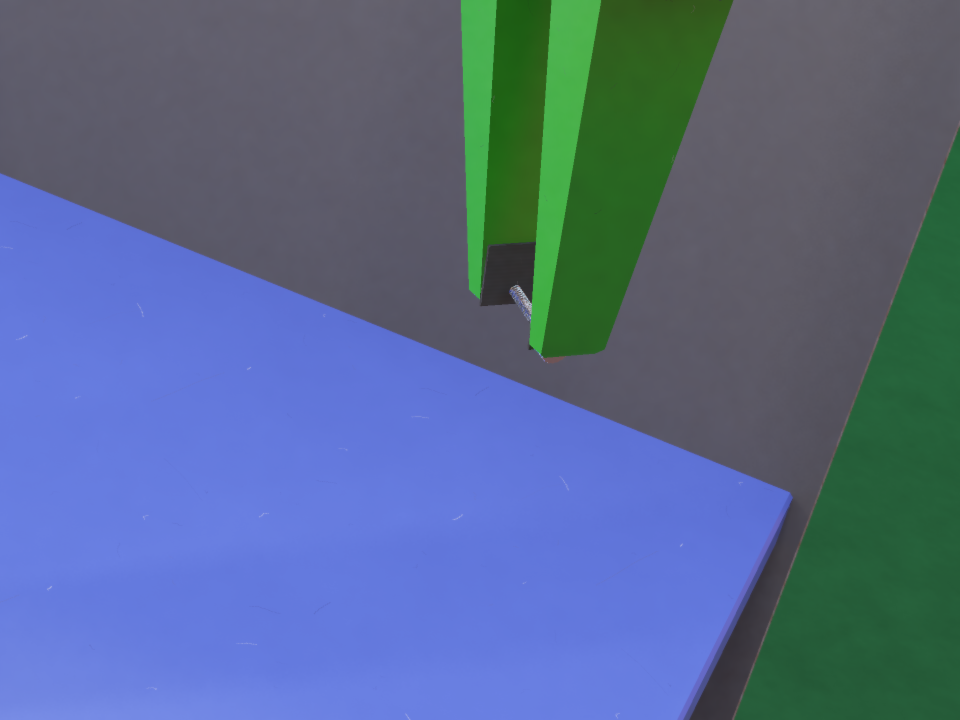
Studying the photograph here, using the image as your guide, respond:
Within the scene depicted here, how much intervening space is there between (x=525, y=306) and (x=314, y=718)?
1.591 feet

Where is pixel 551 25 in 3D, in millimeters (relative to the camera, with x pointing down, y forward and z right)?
(-73, 673, 16)

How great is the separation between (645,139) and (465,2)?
0.200 ft

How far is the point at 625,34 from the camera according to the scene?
658 mm

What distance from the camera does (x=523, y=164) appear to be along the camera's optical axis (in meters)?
0.717

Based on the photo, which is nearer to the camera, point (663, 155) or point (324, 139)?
point (663, 155)

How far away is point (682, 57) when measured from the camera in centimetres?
66.9

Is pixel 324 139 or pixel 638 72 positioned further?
pixel 324 139

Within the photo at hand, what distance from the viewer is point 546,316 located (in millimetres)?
697

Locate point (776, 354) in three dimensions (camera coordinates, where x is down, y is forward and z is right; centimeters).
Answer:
(-0.2, 139.0, 13.3)

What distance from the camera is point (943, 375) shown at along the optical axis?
3529mm

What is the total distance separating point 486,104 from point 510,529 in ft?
2.081

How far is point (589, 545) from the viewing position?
4.377 feet

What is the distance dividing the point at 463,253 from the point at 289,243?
86mm

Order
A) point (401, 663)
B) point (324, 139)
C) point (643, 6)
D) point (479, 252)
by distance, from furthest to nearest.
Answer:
point (324, 139) → point (401, 663) → point (479, 252) → point (643, 6)

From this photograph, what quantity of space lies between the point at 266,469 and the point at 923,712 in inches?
67.50

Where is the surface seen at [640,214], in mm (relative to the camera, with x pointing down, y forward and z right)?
(-33, 691, 36)

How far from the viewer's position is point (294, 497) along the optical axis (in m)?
1.306

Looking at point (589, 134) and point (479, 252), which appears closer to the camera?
point (589, 134)

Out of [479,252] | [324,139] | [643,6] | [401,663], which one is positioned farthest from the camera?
[324,139]

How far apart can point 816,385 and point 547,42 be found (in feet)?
2.306

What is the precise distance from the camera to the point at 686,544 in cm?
135.5

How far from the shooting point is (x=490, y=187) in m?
0.716
